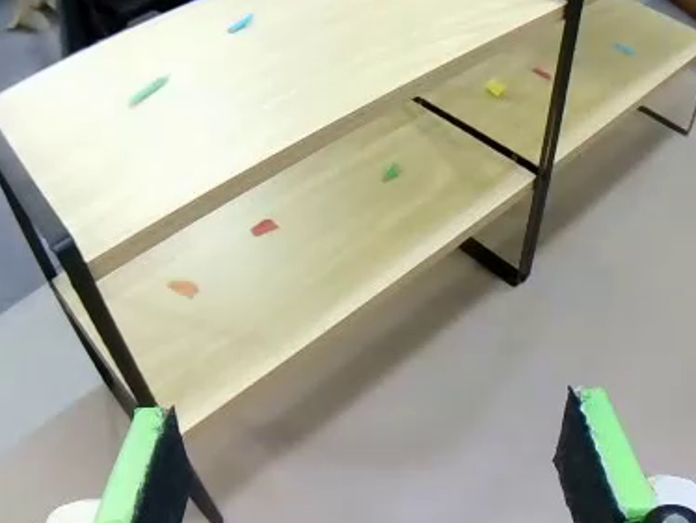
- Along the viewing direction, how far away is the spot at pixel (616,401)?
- The depth of the spot at pixel (616,401) is 62.4 centimetres.
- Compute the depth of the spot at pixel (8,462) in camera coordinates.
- The estimated depth of the spot at pixel (8,462) from the camera is 59.8 centimetres.
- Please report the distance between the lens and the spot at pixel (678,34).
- Seen from the camera, the spot at pixel (678,34) lies at a depth of 77.3 centimetres.
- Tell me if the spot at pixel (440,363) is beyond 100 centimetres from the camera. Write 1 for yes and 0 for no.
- 0
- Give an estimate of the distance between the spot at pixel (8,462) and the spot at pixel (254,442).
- Measured point to point, the spot at pixel (8,462) and the spot at pixel (254,442) are 25.4 centimetres apart.
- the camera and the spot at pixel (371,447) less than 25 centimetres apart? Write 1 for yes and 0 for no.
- 0
